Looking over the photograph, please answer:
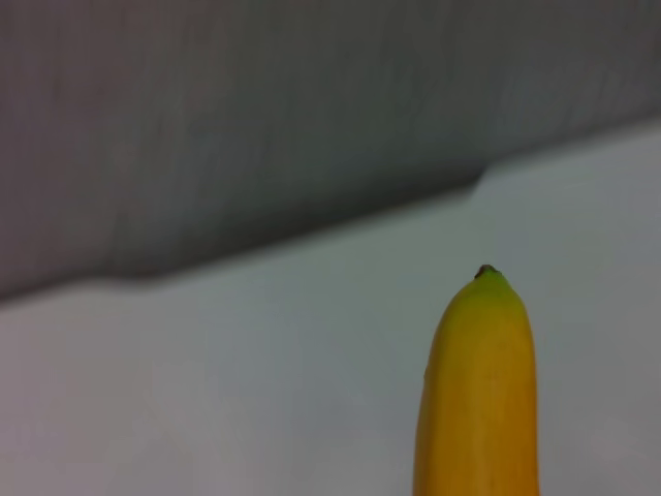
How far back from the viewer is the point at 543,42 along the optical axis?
22.24 inches

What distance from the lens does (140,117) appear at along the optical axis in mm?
436

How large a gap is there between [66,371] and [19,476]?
78mm

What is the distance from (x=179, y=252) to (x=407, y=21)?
256 mm

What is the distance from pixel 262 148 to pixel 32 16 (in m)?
0.182

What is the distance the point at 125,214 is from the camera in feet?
1.550

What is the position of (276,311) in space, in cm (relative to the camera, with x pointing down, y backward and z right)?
(4.6, -47.0, -3.5)

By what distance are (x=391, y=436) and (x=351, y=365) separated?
0.061 metres

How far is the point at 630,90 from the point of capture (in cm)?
65.7

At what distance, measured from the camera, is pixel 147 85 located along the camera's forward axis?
0.425 m

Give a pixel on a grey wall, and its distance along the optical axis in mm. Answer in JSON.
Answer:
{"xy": [309, 93], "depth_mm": 484}

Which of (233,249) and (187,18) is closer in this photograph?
(187,18)

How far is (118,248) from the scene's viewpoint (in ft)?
1.597

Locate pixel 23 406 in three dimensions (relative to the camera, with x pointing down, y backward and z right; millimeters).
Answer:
(96, -391, -184)

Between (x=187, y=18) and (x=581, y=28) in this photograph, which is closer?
(x=187, y=18)

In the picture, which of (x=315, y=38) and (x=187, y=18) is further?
(x=315, y=38)

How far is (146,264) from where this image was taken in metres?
0.506

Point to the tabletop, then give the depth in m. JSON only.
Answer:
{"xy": [207, 392], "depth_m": 0.406}

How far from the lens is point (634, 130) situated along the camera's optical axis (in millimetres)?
700
